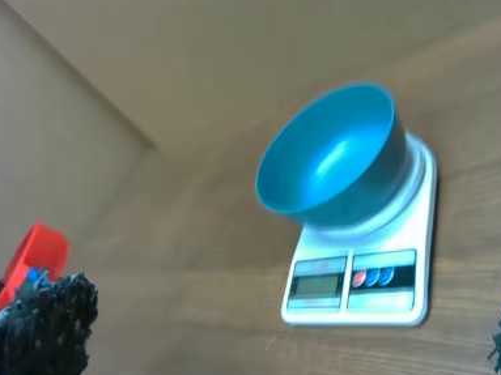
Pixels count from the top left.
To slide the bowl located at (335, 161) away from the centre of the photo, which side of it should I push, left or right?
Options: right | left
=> left
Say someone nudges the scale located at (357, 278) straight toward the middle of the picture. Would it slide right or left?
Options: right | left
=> left
